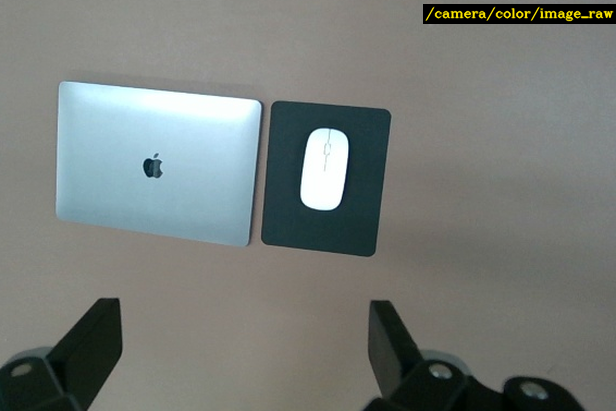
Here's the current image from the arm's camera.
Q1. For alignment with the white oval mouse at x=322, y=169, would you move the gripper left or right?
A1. Right.

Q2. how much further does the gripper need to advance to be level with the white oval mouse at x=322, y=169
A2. 42.0cm.

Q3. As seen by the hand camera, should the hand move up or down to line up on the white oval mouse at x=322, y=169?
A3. Up.

